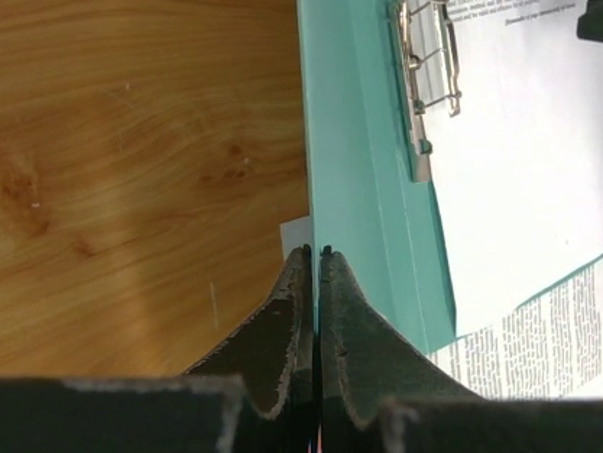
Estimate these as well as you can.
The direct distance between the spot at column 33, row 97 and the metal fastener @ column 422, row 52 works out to 7.6 inches.
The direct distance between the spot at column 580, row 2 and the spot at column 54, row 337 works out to 14.2 inches.
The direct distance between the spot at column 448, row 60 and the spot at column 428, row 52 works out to 0.6 inches.
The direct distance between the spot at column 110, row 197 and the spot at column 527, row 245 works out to 10.5 inches.
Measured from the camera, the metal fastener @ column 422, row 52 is 12.8 inches away.
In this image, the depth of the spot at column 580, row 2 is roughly 15.3 inches.
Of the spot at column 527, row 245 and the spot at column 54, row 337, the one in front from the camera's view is the spot at column 54, row 337.
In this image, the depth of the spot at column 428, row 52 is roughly 12.9 inches.
